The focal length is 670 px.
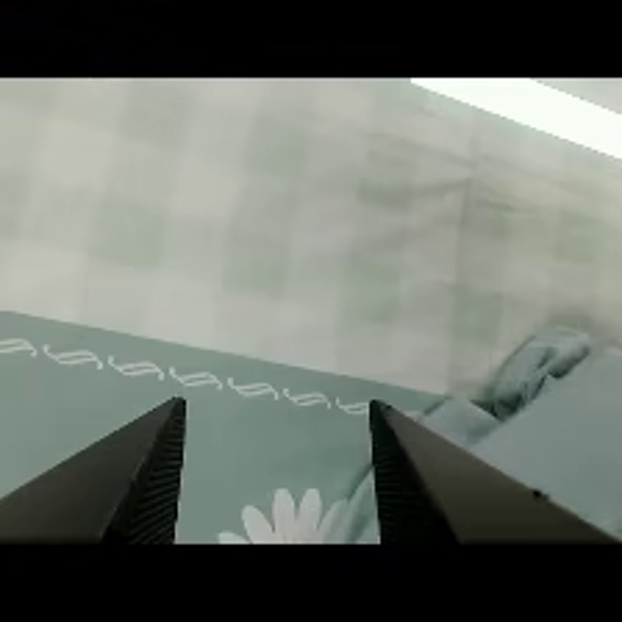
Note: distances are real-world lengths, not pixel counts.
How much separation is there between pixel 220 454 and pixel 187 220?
0.458 feet

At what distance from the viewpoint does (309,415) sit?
15.90 inches

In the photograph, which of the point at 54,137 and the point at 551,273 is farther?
the point at 551,273

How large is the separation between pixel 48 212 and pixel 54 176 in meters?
0.022

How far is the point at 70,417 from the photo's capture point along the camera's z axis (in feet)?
1.183

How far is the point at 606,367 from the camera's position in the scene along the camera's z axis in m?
0.480

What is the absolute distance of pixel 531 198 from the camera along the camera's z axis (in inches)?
19.11

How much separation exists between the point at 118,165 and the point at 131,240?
0.152ft

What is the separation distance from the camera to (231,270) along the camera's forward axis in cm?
40.5

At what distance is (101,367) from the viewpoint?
1.215 feet

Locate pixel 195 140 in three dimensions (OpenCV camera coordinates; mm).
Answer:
(-58, -112, 412)

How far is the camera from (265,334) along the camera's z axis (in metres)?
0.404

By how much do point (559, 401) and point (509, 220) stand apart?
5.18 inches

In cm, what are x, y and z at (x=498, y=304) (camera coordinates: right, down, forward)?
(14.4, -1.2, 46.1)

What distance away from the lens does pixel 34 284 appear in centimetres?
36.7

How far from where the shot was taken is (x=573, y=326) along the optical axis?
477mm

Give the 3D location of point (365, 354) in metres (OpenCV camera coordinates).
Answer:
(0.048, 0.020, 0.422)

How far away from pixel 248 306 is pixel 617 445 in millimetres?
283

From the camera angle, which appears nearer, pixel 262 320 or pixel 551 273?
pixel 262 320

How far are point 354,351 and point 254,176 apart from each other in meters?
0.127

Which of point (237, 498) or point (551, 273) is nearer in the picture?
point (237, 498)
